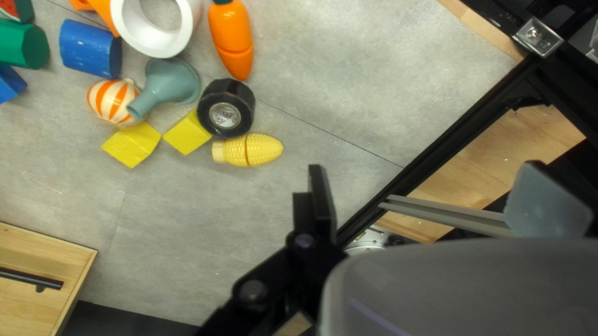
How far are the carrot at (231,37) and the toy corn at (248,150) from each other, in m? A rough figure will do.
0.12 m
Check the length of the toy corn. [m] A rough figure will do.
0.08 m
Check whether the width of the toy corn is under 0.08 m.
Yes
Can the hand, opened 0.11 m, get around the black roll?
Yes
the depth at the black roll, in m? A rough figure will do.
0.32 m
